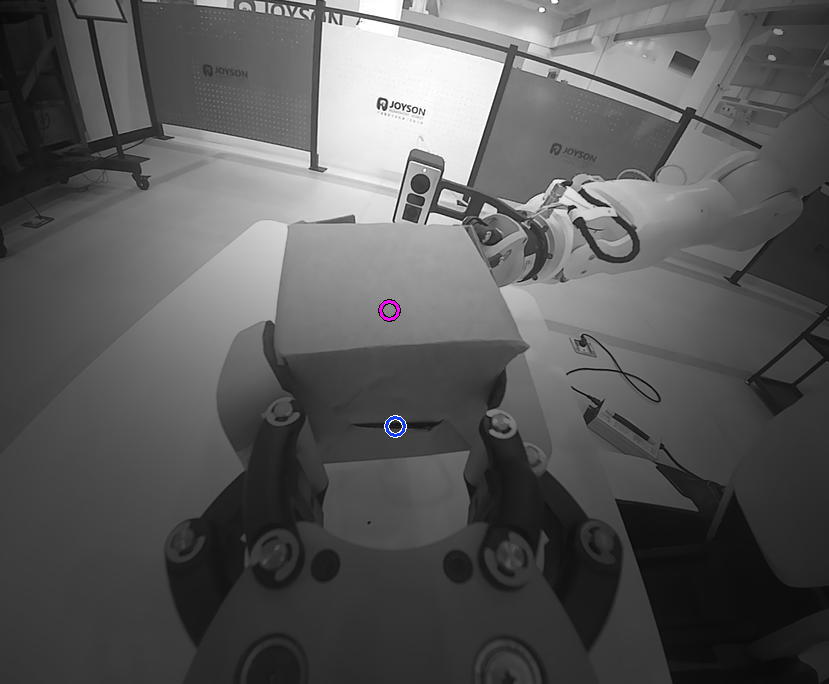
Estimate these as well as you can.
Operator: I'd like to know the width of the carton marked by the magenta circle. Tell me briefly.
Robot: Just about 3.1 in.
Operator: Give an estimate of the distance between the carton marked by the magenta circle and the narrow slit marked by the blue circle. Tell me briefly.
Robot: Roughly 1.9 in.
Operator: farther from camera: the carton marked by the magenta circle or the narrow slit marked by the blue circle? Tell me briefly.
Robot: The narrow slit.
